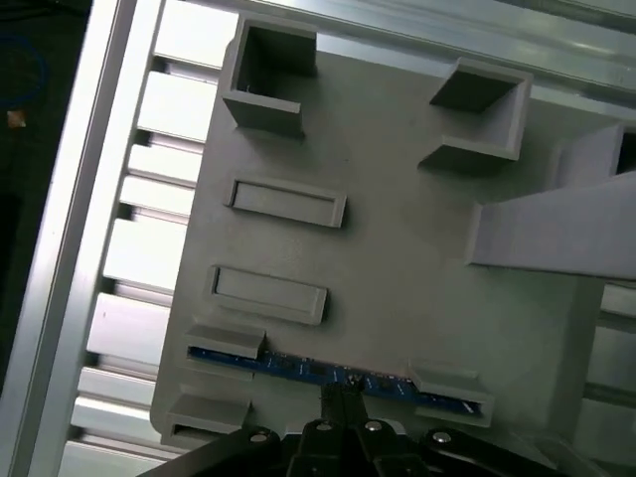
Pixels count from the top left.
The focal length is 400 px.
1. Point (274, 107) or point (88, 190): which one is nearer the camera?
Point (274, 107).
2. Distance from point (345, 30) to point (55, 231)?
18.5 cm.
3. Let me check the distance from point (164, 406) to point (88, 190).
11.9 cm.
4. distance point (274, 107) and point (88, 67)
11.6 cm.
5. In this picture, how far from the camera is point (367, 175)?
20.0 cm.
6. What's the depth to point (55, 231)?
20.3 cm.
7. Report the depth value at point (164, 406).
19.8 cm.
8. Distance from camera to point (345, 30): does it exceed 10 cm? Reply YES or NO.
YES.
